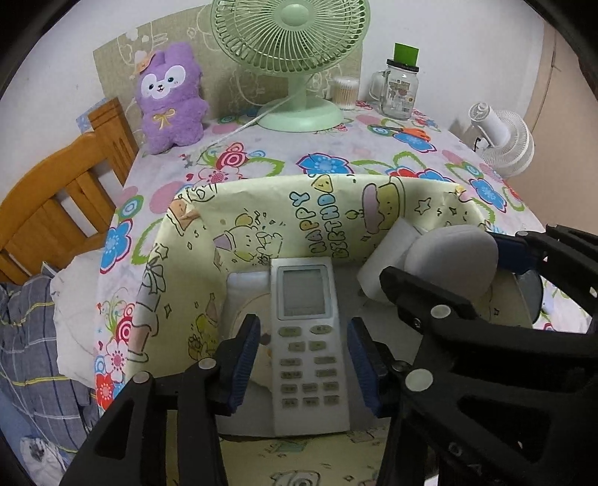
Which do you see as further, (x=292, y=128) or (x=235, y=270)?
(x=292, y=128)

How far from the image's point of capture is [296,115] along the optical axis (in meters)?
0.349

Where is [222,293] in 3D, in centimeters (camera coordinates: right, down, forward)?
(-6.0, 2.5, 16.9)

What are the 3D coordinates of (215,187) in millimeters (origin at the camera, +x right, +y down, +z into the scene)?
(-49, -42, 119)

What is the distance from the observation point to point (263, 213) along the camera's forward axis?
0.135 meters

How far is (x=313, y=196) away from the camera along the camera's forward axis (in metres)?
0.129

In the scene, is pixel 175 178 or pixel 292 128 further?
pixel 292 128

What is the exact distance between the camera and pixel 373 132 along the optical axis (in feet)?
1.180

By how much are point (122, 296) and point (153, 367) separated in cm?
16.5

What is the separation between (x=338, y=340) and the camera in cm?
13.2

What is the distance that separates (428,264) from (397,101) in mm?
472

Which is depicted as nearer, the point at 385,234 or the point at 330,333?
the point at 330,333

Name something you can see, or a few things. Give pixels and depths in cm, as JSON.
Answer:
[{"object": "yellow cartoon-print box", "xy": [261, 208], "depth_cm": 13.3}, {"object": "white remote control", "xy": [308, 336], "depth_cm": 13.3}]

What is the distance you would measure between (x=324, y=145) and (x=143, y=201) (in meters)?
0.284

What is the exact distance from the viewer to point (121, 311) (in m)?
0.175

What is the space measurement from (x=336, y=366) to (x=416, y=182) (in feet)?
0.403

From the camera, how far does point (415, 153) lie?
12.71 inches

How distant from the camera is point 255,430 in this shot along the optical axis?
122 millimetres
